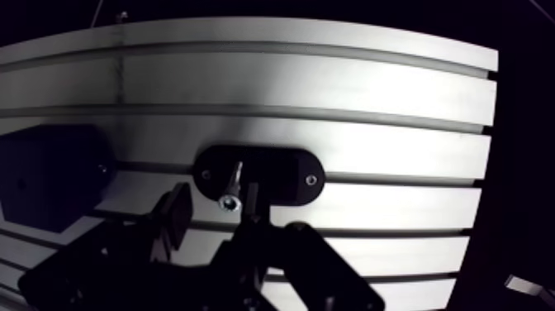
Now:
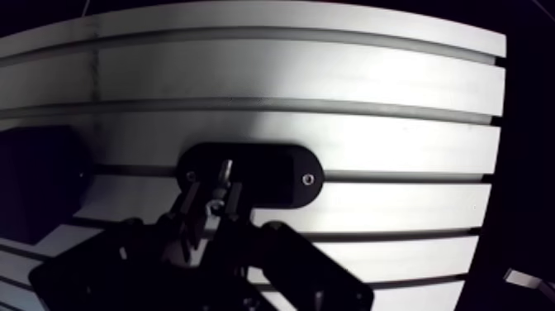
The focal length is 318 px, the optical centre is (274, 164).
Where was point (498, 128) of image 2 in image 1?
[489, 137]
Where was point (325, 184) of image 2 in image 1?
[326, 185]
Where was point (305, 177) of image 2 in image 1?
[308, 178]
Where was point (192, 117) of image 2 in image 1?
[209, 121]
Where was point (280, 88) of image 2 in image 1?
[288, 97]
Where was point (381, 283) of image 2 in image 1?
[376, 277]
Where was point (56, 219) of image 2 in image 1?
[77, 211]
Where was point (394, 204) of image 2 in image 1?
[389, 204]
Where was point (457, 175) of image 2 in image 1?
[449, 180]
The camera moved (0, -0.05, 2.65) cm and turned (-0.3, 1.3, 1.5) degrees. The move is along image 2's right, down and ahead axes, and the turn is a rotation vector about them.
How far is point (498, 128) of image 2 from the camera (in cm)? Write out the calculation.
Same point in image 1: (489, 137)
Lens distortion: too large to triangulate
Estimated depth ≈ 21.5 cm
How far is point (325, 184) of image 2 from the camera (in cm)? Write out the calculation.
Same point in image 1: (326, 185)
Lens distortion: small
With the camera's turn undone = (326, 185) rotated by (0.3, -1.3, -1.5) degrees = (319, 182)
Parallax in x = 319 - 325 = -6 px, too small to triangulate
Estimated depth ≈ 22.9 cm
